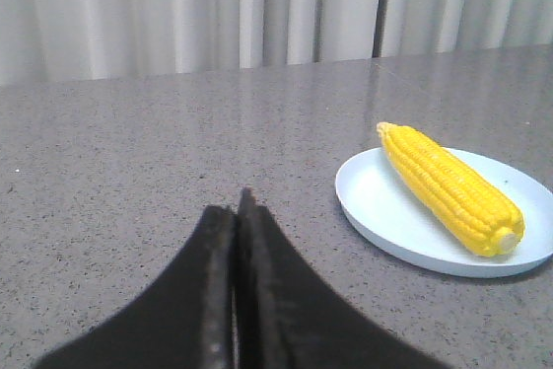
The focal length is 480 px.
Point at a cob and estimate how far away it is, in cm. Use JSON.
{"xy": [468, 205], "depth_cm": 36.4}
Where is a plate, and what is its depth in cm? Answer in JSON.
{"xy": [379, 203], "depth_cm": 43.2}
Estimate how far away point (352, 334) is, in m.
0.068
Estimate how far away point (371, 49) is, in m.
0.866
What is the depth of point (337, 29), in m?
0.853
